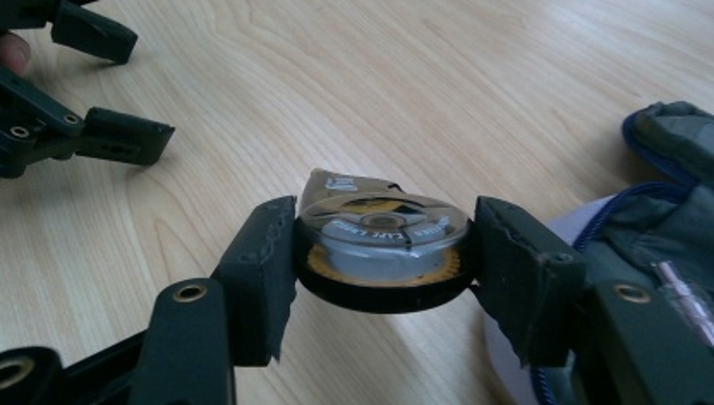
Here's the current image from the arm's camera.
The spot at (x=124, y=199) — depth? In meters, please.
roughly 0.188 metres
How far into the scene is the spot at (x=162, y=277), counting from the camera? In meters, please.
roughly 0.167 metres
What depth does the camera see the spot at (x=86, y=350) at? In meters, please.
roughly 0.150 metres
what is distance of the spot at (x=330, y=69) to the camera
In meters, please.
roughly 0.246 metres
